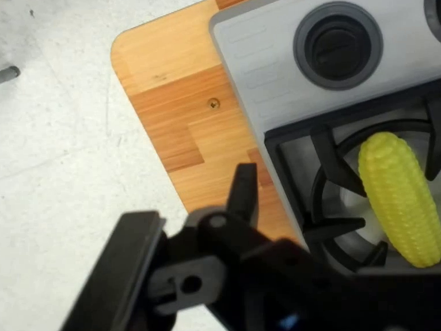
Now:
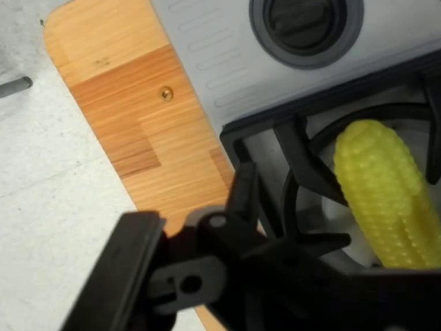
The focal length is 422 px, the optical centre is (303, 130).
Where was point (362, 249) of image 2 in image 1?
[374, 229]
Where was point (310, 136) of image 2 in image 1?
[337, 143]
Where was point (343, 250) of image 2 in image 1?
[357, 232]
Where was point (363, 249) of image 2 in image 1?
[375, 229]
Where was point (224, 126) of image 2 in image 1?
[265, 132]
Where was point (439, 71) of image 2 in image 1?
[439, 96]
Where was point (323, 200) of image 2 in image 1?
[342, 191]
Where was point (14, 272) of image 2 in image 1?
out of view
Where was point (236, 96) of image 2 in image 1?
[277, 109]
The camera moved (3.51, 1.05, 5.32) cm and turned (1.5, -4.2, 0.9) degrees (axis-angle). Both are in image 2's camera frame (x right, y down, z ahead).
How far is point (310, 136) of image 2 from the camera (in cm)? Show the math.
Same point in image 1: (337, 143)
Lens distortion: small
Without the rotation = (337, 143) rotated by (-1.5, 4.2, -0.9) degrees = (369, 153)
Parallax in x = 369 − 310 = 59 px
Pixels from centre = 369 − 303 = 66 px
Depth = (focal length × move right − pixels from centre × move ahead) / parallax = (422 × 3.51 − 66 × 5.32) / 59 = (1481.22 − 351.12) / 59 = 1130.1 / 59 = 19.2 cm
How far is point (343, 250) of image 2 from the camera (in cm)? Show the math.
Same point in image 1: (357, 232)
Lens distortion: small
Without the rotation = (357, 232) rotated by (-1.5, 4.2, -0.9) degrees = (391, 244)
Parallax in x = 391 − 343 = 48 px
Pixels from centre = 391 − 303 = 88 px
Depth = (focal length × move right − pixels from centre × move ahead) / parallax = (422 × 3.51 − 88 × 5.32) / 48 = (1481.22 − 468.16) / 48 = 1013.06 / 48 = 21.1 cm
